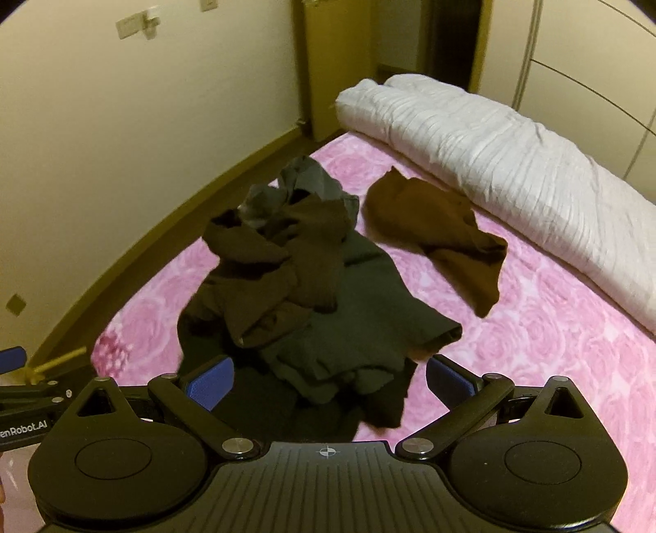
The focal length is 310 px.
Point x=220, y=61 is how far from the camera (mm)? 1133 mm
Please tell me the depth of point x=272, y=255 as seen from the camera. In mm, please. 389 mm
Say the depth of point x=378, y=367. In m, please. 0.383 m
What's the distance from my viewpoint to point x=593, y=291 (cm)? 57.3 cm
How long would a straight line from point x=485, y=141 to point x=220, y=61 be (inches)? 49.6 in
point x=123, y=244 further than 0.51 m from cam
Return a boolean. true
